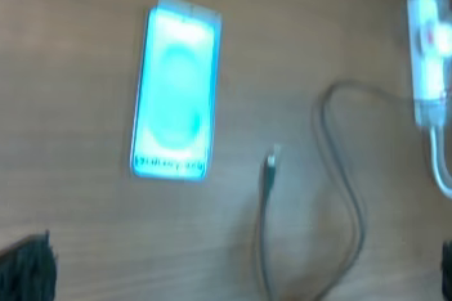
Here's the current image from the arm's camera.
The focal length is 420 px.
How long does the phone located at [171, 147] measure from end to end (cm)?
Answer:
16.3 cm.
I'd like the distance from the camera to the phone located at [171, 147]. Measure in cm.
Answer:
36.5 cm.
